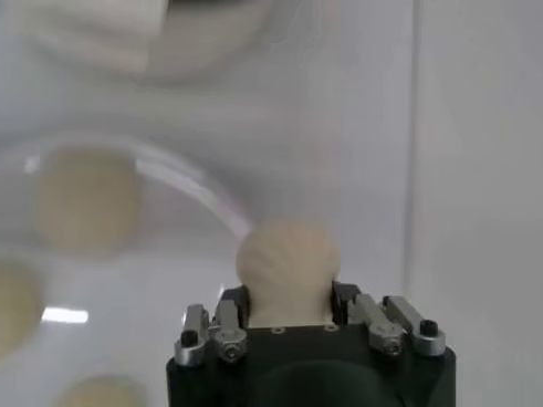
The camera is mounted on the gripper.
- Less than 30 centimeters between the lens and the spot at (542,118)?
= nope
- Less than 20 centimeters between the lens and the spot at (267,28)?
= nope
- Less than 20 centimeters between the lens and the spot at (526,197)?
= nope
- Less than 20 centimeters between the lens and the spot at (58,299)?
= nope
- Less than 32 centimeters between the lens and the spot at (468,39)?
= nope
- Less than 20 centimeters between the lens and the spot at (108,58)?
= nope
